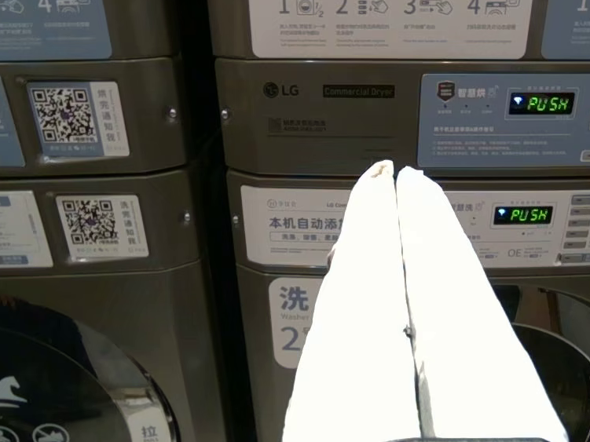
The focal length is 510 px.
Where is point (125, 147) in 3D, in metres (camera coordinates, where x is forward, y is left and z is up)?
(0.613, 0.193, 0.085)

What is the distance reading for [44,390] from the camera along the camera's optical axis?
80.3cm

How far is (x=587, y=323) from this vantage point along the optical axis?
0.664m

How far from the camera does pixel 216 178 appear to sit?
0.691m

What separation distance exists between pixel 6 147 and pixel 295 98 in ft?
1.089

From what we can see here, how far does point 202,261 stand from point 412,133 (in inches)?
12.99

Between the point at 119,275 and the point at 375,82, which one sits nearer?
the point at 375,82

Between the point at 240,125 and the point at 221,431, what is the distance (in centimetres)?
51.6

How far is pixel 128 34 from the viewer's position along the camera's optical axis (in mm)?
563

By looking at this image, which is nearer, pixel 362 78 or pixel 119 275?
pixel 362 78

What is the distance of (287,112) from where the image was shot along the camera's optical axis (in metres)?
0.569

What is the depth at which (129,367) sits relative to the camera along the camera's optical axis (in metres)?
0.766

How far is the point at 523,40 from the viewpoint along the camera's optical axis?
1.656ft

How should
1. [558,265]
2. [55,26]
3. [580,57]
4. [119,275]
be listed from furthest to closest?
[119,275] > [558,265] > [55,26] > [580,57]

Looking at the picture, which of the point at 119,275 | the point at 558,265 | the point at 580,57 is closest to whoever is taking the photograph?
the point at 580,57

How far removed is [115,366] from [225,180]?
314 mm

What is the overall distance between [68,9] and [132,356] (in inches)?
18.07

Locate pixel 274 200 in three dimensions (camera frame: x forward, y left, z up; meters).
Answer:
(0.620, 0.023, 0.025)

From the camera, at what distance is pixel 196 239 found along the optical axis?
2.270 feet

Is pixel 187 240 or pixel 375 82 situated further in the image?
pixel 187 240

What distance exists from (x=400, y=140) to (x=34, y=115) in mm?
406

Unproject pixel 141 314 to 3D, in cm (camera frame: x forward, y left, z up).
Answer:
(72.2, 20.6, -12.6)

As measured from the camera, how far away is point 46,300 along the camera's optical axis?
28.05 inches
